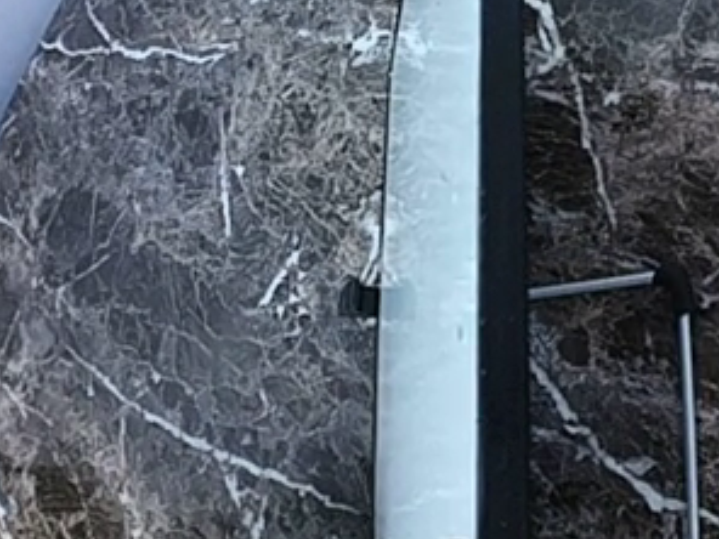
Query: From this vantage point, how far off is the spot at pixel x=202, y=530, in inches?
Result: 18.3 in
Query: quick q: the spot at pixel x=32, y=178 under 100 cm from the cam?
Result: yes
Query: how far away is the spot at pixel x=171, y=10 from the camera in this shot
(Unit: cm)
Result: 60.3 cm
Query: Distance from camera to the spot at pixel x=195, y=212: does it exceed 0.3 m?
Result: yes
